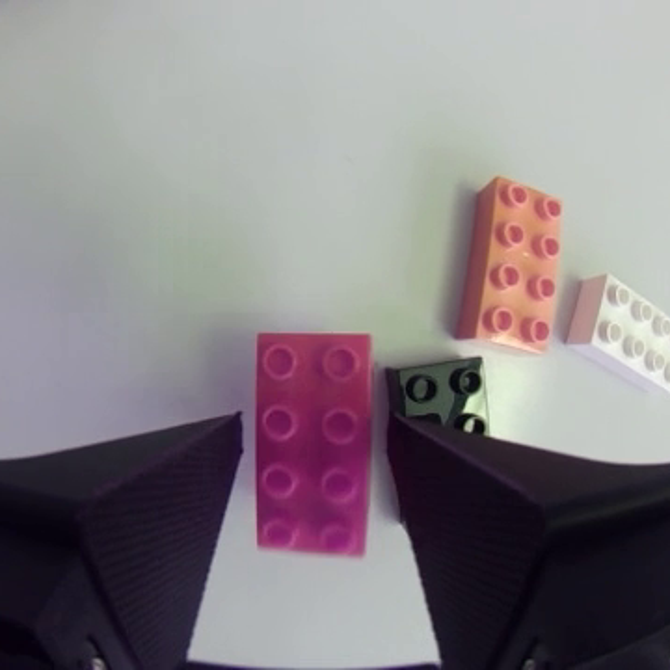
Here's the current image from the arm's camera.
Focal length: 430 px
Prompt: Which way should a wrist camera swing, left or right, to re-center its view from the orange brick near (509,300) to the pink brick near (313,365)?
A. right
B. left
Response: B

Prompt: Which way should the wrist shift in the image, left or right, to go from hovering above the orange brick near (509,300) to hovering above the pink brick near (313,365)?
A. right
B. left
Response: B

